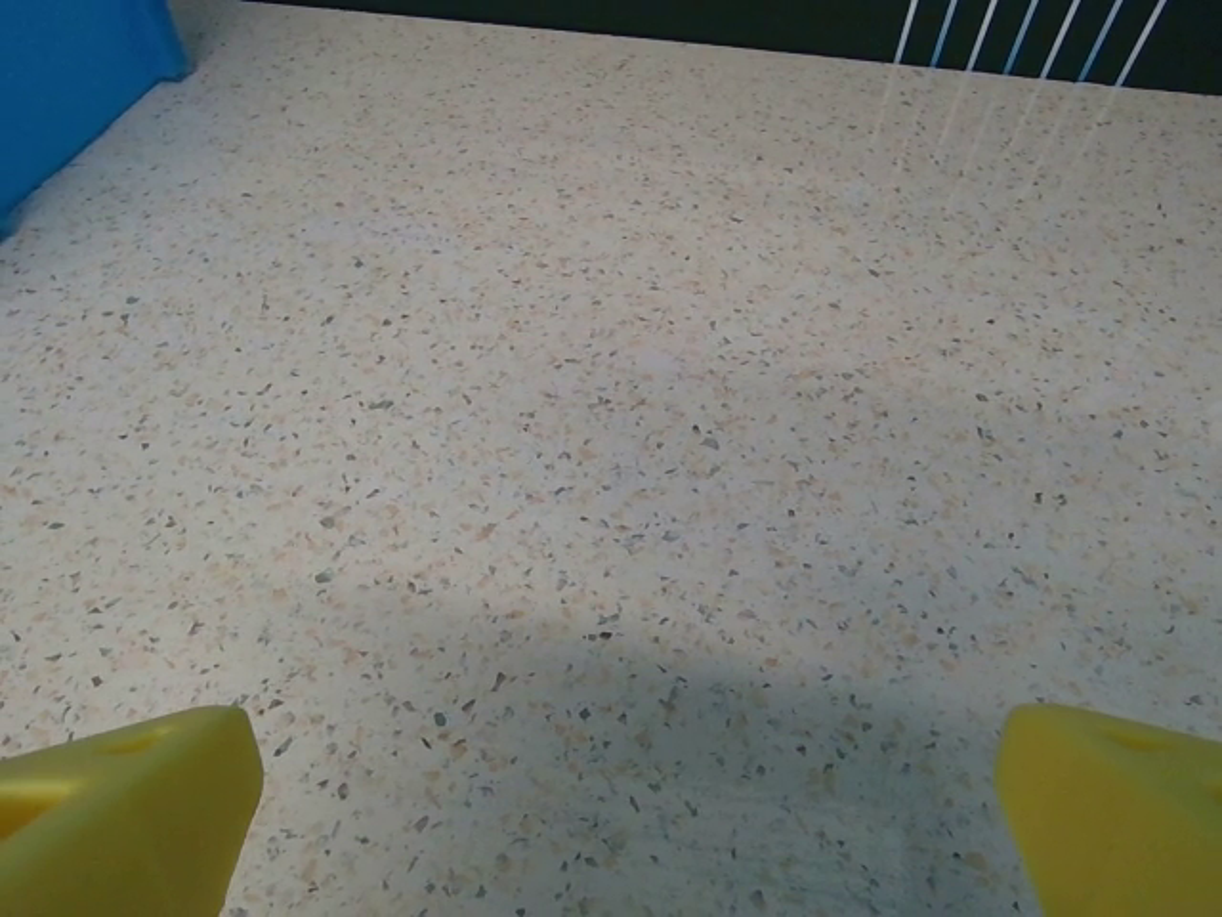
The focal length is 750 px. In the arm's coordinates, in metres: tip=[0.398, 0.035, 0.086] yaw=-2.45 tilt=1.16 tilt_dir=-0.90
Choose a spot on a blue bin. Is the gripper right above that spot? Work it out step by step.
Blue bin: at (79, 58)
Where the gripper would land: (611, 879)
Gap right in the picture ≈ -0.224 m
Gap up in the picture ≈ 0.301 m
Picture right, in the arm's axes = (cos(yaw), sin(yaw)) = (cos(-2.45), sin(-2.45)) = (-0.770, -0.638)
Picture up, in the arm's axes = (-sin(yaw), cos(yaw)) = (0.638, -0.770)
Move = gap right * picture right + gap up * picture up = -0.224 * (-0.770, -0.638) + 0.301 * (0.638, -0.770) = (0.365, -0.089) m
New position = tip + move = (0.398, 0.035) + (0.365, -0.089) = (0.763, -0.054) m
Distance to move = sqrt(0.365^2 + (-0.089)^2) = 0.376 m
Lined up (within 0.02 m)? 0.376 >= 0.02, so no
